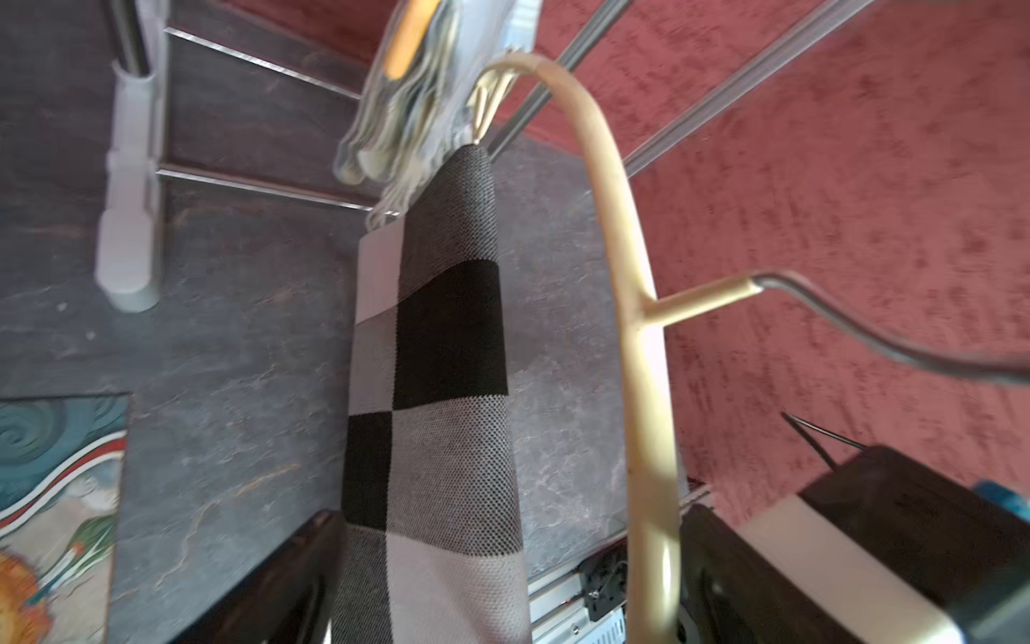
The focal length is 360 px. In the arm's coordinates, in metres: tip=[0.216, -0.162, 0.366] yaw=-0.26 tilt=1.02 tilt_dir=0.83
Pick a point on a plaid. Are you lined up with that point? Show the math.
Plaid: at (434, 566)
Where the gripper would land if it went straight down: (299, 490)
Offset right in the image: about 0.042 m
Offset up in the image: about -0.032 m
Image right, in the arm's axes = (cos(yaw), sin(yaw)) = (cos(-0.26), sin(-0.26)) = (0.966, -0.257)
Image up, in the arm's axes = (-sin(yaw), cos(yaw)) = (0.257, 0.966)
Move = offset right * image right + offset up * image up = 0.042 * (0.966, -0.257) + (-0.032) * (0.257, 0.966) = (0.032, -0.042) m
Goal = tip + move = (0.216, -0.162) + (0.032, -0.042) = (0.248, -0.204) m
Distance to move = sqrt(0.032^2 + (-0.042)^2) = 0.053 m
Lined up (within 0.02 m)? 0.053 >= 0.02, so no
